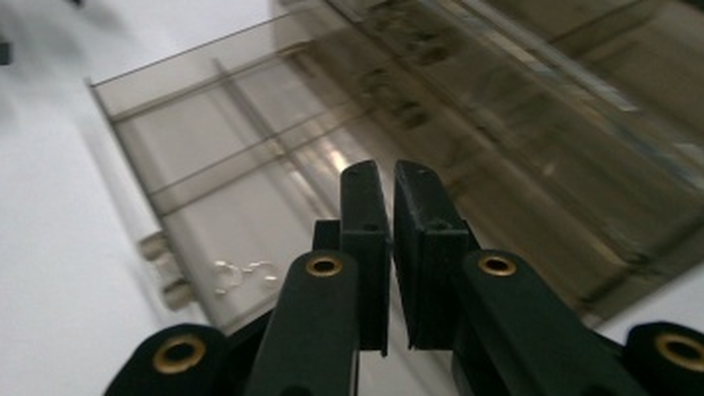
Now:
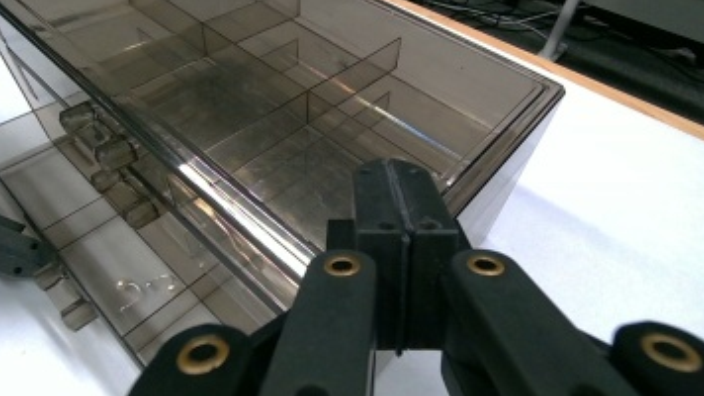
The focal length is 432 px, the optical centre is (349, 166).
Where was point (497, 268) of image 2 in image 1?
on the gripper
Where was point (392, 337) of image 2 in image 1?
on the gripper
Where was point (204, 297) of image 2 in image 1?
hidden
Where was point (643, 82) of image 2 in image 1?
out of view
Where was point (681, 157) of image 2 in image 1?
out of view
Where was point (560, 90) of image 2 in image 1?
out of view
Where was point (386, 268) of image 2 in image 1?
on the gripper
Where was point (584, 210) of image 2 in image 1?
out of view
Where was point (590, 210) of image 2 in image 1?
out of view
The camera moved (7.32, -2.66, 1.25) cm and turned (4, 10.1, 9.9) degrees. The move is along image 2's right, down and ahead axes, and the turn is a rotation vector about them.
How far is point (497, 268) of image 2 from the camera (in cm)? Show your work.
Match in image 1: it moves with the camera, so can't triangulate
Depth by eye ~ 6.9 cm
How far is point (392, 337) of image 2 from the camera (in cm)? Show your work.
Match in image 1: it moves with the camera, so can't triangulate
Depth by eye ~ 7.9 cm
